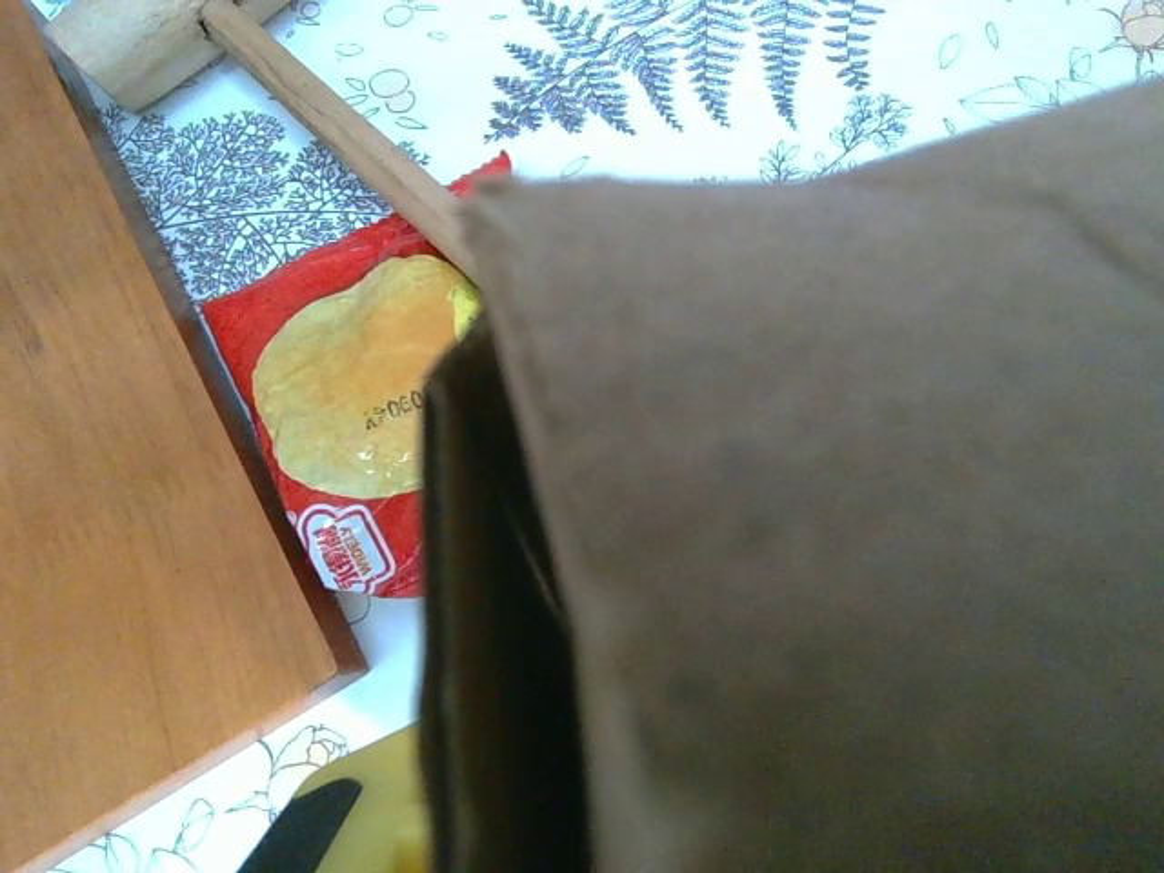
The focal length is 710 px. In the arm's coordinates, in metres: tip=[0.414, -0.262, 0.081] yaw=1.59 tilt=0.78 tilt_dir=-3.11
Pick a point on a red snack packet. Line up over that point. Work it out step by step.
Red snack packet: pixel (361, 541)
Going straight down, the gripper lands at: (604, 691)
Gap right in the picture ≈ -0.046 m
Gap up in the picture ≈ 0.029 m
Picture right, in the arm's axes = (cos(yaw), sin(yaw)) = (cos(1.59), sin(1.59)) = (-0.019, 1.000)
Picture up, in the arm's axes = (-sin(yaw), cos(yaw)) = (-1.000, -0.019)
Move = gap right · picture right + gap up · picture up = -0.046 · (-0.019, 1.000) + 0.029 · (-1.000, -0.019) = (-0.028, -0.047) m
Target = tip + move = (0.414, -0.262) + (-0.028, -0.047) = (0.386, -0.309) m
Length of the move = √((-0.028)² + (-0.047)²) = 0.055 m
Lined up already (within 0.02 m)? 0.055 ≥ 0.02, so no
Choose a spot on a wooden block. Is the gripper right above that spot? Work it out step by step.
Wooden block: pixel (171, 626)
Going straight down, the gripper lands at: (604, 691)
Gap right in the picture ≈ -0.087 m
Gap up in the picture ≈ 0.013 m
Picture right, in the arm's axes = (cos(yaw), sin(yaw)) = (cos(1.59), sin(1.59)) = (-0.019, 1.000)
Picture up, in the arm's axes = (-sin(yaw), cos(yaw)) = (-1.000, -0.019)
Move = gap right · picture right + gap up · picture up = -0.087 · (-0.019, 1.000) + 0.013 · (-1.000, -0.019) = (-0.011, -0.087) m
Target = tip + move = (0.414, -0.262) + (-0.011, -0.087) = (0.403, -0.349) m
Length of the move = √((-0.011)² + (-0.087)²) = 0.088 m
Lined up (within 0.02 m)? 0.088 ≥ 0.02, so no
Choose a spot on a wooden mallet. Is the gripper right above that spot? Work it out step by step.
Wooden mallet: pixel (139, 46)
Going straight down, the gripper lands at: (604, 691)
Gap right in the picture ≈ -0.116 m
Gap up in the picture ≈ 0.156 m
Picture right, in the arm's axes = (cos(yaw), sin(yaw)) = (cos(1.59), sin(1.59)) = (-0.019, 1.000)
Picture up, in the arm's axes = (-sin(yaw), cos(yaw)) = (-1.000, -0.019)
Move = gap right · picture right + gap up · picture up = -0.116 · (-0.019, 1.000) + 0.156 · (-1.000, -0.019) = (-0.154, -0.119) m
Target = tip + move = (0.414, -0.262) + (-0.154, -0.119) = (0.260, -0.381) m
Length of the move = √((-0.154)² + (-0.119)²) = 0.195 m
Lined up (within 0.02 m)? 0.195 ≥ 0.02, so no
